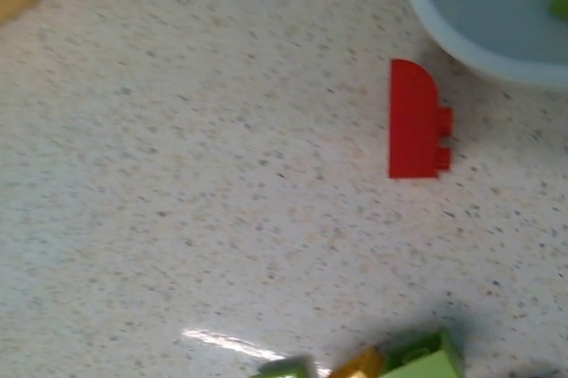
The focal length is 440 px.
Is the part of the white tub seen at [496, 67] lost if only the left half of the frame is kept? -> yes
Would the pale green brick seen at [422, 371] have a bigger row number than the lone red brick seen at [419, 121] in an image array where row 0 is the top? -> yes
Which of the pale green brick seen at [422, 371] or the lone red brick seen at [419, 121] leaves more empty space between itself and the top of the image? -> the pale green brick
